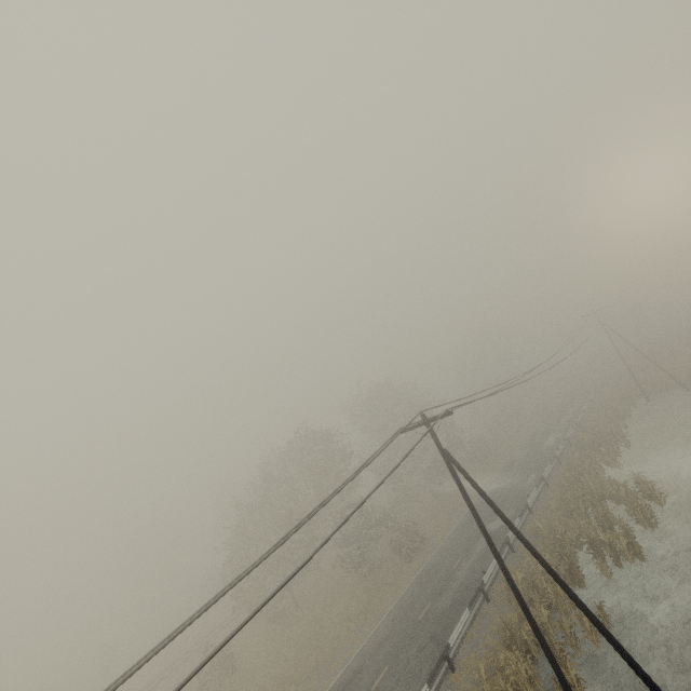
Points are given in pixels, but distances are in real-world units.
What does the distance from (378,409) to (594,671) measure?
30.0 metres

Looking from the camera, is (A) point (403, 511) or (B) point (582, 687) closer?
(B) point (582, 687)

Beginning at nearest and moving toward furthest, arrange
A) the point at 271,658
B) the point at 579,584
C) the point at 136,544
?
the point at 579,584 → the point at 271,658 → the point at 136,544

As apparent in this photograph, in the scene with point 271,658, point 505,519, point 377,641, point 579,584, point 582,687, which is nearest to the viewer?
point 505,519

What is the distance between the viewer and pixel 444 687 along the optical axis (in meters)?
16.9

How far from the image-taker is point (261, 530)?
106 feet

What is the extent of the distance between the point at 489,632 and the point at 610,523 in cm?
1057

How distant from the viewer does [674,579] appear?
16875 mm

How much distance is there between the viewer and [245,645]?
1238 inches

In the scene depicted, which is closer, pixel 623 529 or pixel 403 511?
pixel 623 529

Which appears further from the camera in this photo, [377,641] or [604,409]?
[604,409]

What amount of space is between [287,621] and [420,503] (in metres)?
20.8

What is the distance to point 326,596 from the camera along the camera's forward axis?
32281mm
